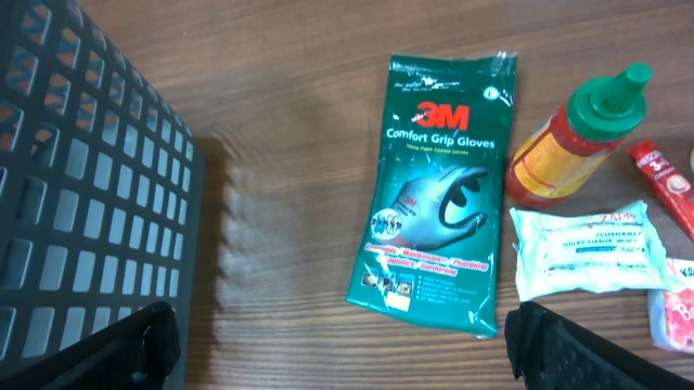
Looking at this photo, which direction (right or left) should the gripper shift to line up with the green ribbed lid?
right
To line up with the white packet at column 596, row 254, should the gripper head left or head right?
right
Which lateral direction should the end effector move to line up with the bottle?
right
